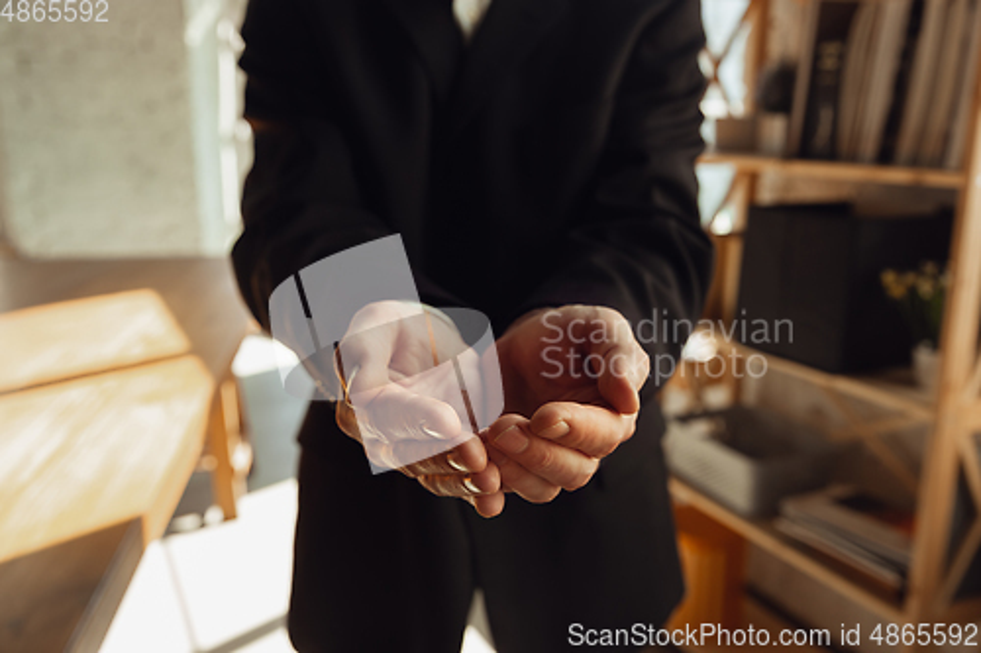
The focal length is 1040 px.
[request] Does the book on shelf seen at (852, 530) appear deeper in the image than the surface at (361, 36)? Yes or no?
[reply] Yes
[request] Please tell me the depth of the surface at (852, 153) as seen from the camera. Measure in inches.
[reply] Close to 61.2 inches.
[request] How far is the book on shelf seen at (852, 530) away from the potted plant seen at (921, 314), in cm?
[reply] The distance is about 34.5 centimetres.
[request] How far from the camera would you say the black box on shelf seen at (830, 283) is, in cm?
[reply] The camera is 154.4 centimetres from the black box on shelf seen at (830, 283).
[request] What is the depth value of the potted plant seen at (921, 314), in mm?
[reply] It's about 1517 millimetres away.
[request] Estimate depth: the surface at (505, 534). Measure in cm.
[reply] About 101.8 centimetres.
